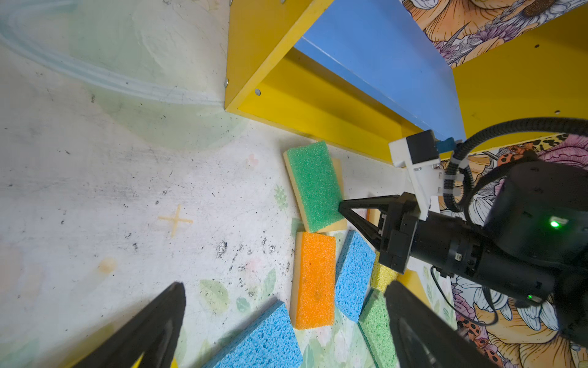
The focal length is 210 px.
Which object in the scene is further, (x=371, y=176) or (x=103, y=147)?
(x=371, y=176)

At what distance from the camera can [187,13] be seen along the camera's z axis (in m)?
0.27

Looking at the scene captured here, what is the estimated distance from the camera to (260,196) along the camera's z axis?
28.5 centimetres

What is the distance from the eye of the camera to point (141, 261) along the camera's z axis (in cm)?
19.5

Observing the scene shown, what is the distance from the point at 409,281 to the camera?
0.41 metres

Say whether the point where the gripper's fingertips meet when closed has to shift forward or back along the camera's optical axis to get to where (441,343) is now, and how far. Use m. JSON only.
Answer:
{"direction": "back", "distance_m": 0.030}

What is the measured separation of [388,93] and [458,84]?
38.5cm

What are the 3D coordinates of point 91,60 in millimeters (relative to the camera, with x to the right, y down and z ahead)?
(-188, -105, 199)

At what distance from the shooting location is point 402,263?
0.741 ft

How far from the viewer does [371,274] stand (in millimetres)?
405

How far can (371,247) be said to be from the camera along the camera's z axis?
0.42 m

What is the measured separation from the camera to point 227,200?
0.839ft

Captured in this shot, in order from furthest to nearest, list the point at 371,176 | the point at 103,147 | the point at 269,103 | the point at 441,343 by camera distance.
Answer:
the point at 371,176 → the point at 269,103 → the point at 103,147 → the point at 441,343

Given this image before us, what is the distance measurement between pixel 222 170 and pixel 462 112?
21.36 inches

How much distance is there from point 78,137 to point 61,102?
0.03 meters

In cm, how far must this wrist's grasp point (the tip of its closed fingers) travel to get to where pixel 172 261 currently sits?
16.7

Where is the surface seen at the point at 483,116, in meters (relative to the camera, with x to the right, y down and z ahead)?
(0.421, -0.121, 0.440)

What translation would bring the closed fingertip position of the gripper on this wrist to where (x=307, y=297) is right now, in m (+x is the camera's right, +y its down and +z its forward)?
(0.028, 0.102, 0.186)

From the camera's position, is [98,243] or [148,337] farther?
[98,243]

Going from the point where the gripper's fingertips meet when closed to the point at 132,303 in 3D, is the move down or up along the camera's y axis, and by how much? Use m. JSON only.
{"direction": "down", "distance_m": 0.056}

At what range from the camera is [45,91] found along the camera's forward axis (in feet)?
0.58

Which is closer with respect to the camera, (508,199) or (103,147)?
(508,199)

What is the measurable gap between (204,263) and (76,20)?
10.09 inches

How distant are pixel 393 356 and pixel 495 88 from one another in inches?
21.09

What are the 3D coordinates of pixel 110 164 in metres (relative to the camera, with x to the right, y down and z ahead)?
(-0.166, -0.011, 0.194)

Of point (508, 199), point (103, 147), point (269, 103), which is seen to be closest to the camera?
point (508, 199)

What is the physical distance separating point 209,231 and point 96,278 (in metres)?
0.10
